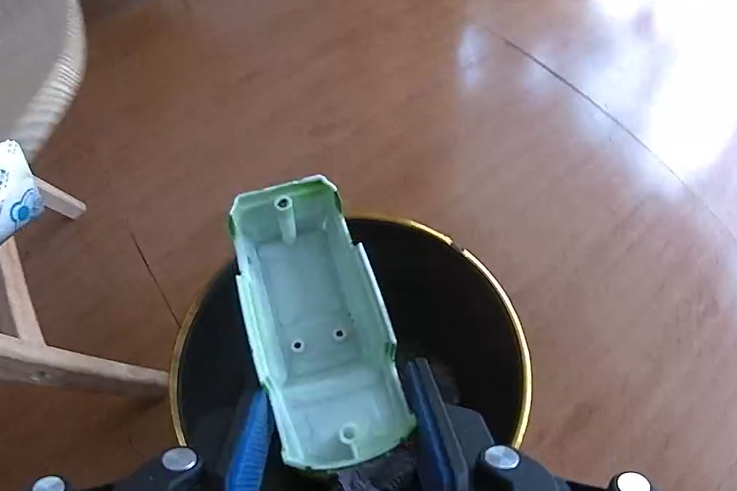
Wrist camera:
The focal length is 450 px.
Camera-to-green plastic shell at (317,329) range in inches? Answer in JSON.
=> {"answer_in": 4.4}
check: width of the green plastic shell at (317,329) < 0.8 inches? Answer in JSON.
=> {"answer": false}
